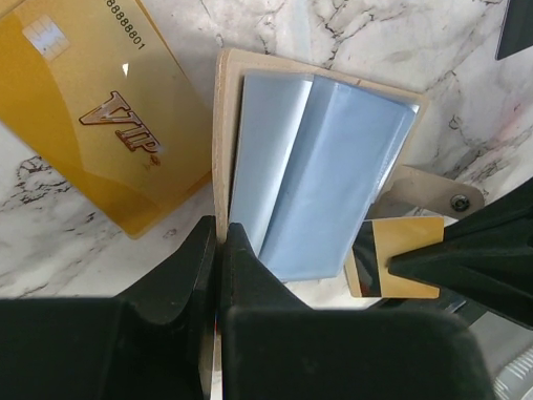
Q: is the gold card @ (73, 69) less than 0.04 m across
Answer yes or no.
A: no
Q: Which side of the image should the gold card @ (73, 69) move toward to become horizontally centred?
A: right
